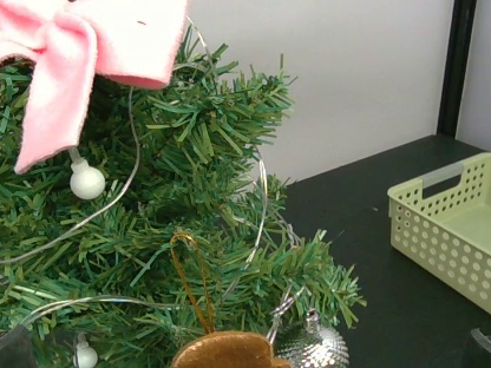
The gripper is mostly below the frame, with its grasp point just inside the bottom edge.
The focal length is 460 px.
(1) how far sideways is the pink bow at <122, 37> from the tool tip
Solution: left by 1.9 inches
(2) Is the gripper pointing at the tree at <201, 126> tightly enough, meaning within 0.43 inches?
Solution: nope
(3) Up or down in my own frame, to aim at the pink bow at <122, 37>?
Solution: up
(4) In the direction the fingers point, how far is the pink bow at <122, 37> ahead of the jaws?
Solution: about 4.2 inches
